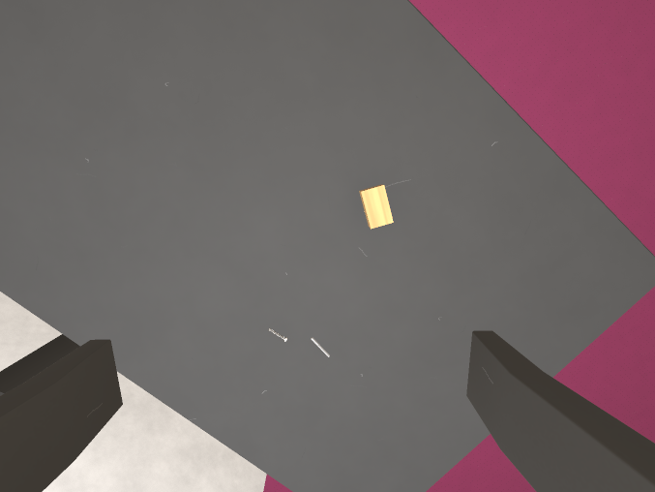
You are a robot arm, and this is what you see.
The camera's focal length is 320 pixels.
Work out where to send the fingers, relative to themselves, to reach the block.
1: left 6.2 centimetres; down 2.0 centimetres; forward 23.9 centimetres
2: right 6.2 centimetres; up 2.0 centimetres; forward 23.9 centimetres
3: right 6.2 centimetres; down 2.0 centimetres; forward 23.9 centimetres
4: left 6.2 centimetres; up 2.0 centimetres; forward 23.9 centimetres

2

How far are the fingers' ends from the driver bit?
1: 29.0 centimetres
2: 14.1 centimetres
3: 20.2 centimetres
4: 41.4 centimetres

1

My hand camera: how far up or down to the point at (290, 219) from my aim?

up 0.5 centimetres

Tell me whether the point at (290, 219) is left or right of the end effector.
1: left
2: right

1

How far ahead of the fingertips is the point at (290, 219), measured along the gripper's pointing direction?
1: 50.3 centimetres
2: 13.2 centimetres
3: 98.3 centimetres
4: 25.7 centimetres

4

